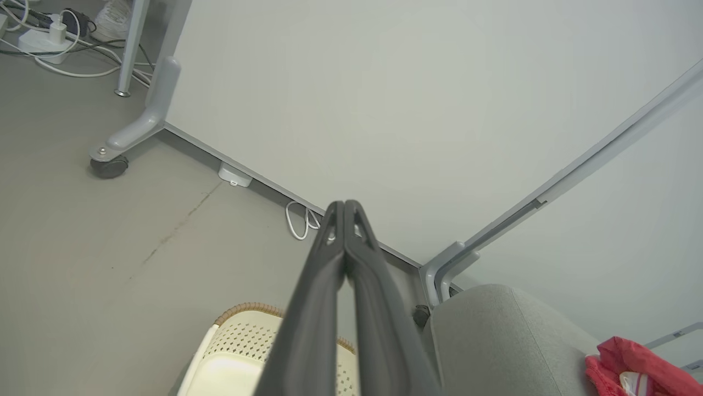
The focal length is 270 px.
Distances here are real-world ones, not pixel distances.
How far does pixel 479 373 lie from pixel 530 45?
0.69 m

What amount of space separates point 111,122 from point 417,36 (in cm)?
79.5

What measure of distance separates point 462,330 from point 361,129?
54.1cm

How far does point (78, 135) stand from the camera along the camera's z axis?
0.60 m

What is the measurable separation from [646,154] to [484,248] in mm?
507

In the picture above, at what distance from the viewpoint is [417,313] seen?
2.792 feet

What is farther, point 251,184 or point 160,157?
point 251,184

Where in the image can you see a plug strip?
(43,38)

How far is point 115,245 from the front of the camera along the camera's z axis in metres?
0.50

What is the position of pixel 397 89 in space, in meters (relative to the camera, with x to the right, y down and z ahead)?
(0.107, -0.231, 0.628)

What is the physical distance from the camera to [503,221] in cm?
84.0

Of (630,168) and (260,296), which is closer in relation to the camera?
(260,296)

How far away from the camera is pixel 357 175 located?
76.1cm

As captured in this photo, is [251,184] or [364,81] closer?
[364,81]

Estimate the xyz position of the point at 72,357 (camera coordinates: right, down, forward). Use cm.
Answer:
(-40.8, 24.7, 35.9)

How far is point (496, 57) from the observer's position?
0.58m

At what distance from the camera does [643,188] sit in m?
0.75

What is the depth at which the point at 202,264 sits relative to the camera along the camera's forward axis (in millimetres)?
578
